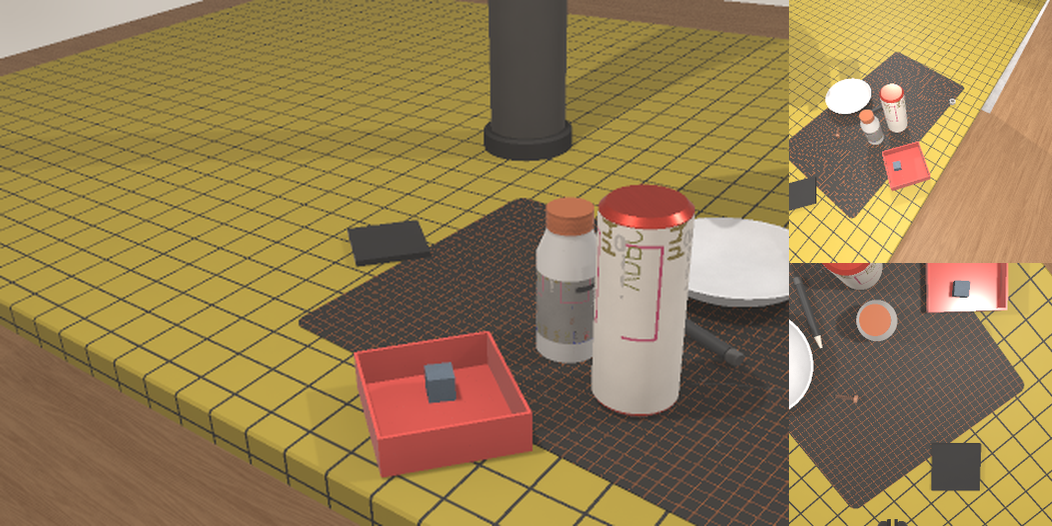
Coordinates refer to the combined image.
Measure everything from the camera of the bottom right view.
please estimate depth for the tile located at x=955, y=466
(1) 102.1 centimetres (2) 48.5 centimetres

2

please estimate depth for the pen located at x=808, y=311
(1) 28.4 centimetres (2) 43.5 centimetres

2

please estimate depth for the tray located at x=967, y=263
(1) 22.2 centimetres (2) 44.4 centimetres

2

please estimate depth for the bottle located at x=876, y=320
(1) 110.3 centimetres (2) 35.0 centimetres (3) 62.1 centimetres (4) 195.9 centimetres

2

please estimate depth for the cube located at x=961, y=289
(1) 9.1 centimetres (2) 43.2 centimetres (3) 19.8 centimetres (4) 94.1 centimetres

2

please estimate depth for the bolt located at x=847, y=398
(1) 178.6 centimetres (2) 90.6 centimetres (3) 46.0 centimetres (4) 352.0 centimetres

3

